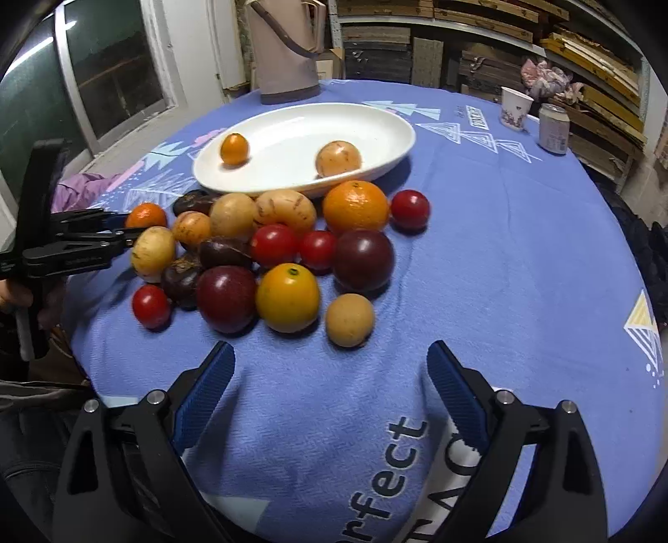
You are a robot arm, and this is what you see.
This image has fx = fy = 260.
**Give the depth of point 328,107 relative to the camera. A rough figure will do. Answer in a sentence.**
Seen from the camera, point 328,107 lies at a depth of 332 millimeters.

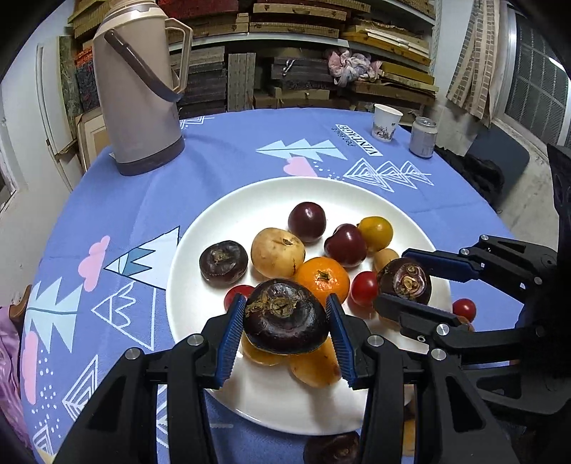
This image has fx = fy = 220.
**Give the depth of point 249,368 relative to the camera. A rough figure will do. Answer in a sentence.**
Seen from the camera, point 249,368 lies at a depth of 144 millimeters.

